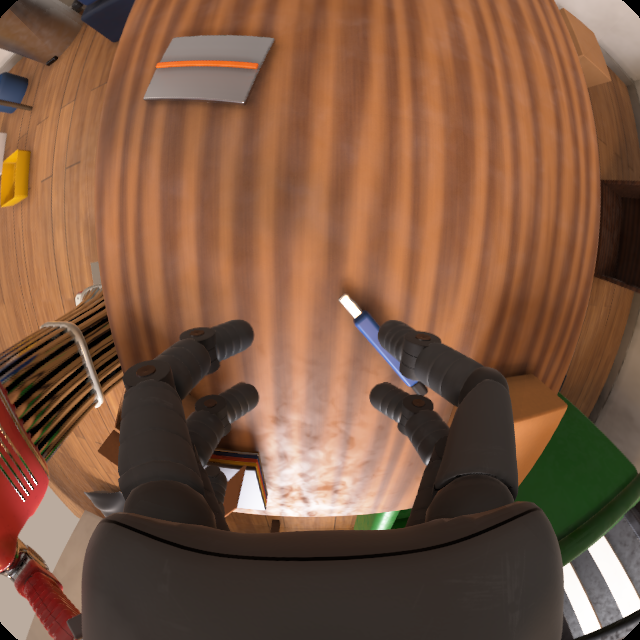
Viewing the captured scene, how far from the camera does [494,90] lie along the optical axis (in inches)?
7.75

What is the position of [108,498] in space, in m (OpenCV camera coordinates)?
(-1.882, 1.588, 1.435)

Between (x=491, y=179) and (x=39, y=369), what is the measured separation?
86.3cm

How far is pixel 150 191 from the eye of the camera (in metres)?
0.24

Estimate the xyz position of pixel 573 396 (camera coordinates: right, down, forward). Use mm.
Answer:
(1968, 594, 1326)

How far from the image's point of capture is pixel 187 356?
3.45 inches

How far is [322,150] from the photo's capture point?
23.6cm

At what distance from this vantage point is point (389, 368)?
0.33m

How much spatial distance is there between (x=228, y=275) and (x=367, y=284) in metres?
0.15

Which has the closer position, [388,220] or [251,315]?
[388,220]

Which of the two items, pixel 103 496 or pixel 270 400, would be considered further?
pixel 103 496

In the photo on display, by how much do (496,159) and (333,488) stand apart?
56.9 centimetres

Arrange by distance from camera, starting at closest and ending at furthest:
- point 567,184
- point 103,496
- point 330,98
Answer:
point 330,98 → point 567,184 → point 103,496

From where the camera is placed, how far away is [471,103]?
208 mm

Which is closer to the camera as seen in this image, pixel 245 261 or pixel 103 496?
pixel 245 261

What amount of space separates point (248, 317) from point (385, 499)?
44.5 cm

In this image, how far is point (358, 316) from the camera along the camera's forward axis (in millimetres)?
290

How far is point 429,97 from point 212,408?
0.36 metres

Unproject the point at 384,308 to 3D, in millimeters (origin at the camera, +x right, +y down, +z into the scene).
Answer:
(74, -13, 298)

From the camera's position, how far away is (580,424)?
1.735ft

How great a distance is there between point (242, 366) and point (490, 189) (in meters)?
0.38

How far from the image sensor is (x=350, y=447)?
37.5 centimetres

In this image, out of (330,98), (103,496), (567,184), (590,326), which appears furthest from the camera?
(103,496)
